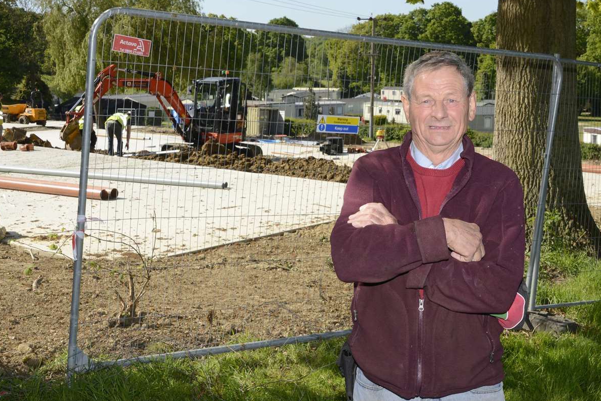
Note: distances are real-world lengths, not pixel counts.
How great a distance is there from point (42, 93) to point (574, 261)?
66061 millimetres

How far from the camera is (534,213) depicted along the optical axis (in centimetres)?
725

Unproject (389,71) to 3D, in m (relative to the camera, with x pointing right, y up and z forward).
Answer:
(0.72, 1.04, 5.31)

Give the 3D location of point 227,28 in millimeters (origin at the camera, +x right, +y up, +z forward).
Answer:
(-525, 1244, 4797)

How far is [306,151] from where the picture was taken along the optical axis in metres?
7.68

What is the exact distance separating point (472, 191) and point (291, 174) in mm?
14597

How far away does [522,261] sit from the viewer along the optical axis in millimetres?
2111

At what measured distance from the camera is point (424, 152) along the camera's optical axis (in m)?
2.30

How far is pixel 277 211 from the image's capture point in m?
12.8

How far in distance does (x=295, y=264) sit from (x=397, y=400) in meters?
5.41

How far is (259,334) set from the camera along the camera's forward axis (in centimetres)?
512

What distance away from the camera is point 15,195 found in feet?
40.2

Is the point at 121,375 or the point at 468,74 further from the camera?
the point at 121,375

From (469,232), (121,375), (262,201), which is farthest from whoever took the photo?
(262,201)

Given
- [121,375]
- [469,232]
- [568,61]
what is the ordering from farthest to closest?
[568,61], [121,375], [469,232]

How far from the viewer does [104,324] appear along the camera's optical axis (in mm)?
5211

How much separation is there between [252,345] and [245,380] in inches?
16.8

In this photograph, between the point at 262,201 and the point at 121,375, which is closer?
the point at 121,375

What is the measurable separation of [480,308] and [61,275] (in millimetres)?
5677

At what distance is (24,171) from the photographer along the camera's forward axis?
15584 millimetres

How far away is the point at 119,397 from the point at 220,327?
154cm

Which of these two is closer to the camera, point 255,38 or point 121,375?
point 121,375

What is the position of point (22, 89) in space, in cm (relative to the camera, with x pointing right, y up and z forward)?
(-2635, 1057, 6403)
